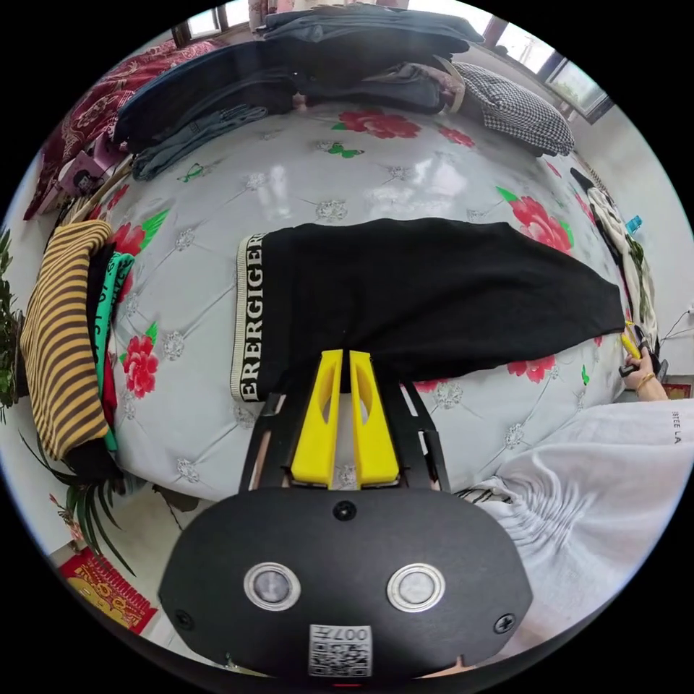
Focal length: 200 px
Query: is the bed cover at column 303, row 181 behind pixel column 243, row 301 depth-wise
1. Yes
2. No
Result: 1.
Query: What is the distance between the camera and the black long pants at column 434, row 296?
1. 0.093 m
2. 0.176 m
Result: 2.
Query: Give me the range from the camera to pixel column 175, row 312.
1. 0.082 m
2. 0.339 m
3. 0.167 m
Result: 3.
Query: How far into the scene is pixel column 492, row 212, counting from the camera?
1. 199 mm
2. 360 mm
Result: 1.
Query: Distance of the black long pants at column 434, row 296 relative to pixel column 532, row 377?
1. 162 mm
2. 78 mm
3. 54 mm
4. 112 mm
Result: 1.
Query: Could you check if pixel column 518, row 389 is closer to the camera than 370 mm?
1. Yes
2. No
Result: 1.
